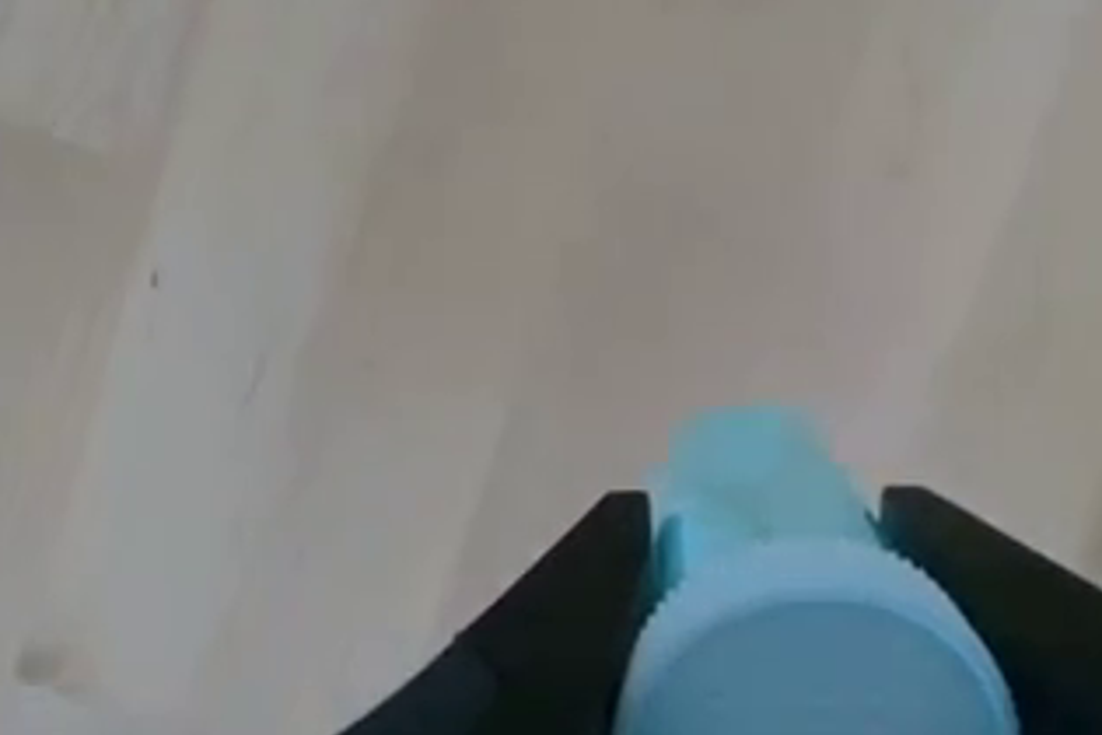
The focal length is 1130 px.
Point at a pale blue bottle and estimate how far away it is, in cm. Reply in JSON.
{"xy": [813, 733], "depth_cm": 7.0}
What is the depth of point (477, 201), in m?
0.263
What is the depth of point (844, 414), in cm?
26.4
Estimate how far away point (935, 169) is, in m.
0.258
